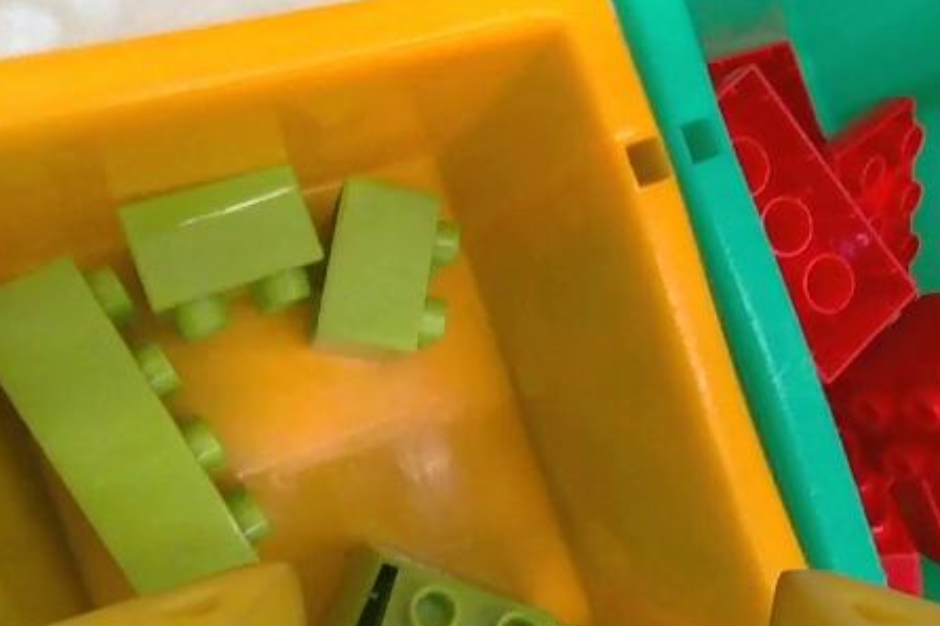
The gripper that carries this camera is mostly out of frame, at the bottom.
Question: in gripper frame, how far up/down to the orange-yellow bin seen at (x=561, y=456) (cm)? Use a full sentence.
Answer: Move 3.9 centimetres down.

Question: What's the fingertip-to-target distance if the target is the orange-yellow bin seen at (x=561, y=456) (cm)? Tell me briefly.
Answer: Distance from the fingertips to the orange-yellow bin: 9.1 centimetres.

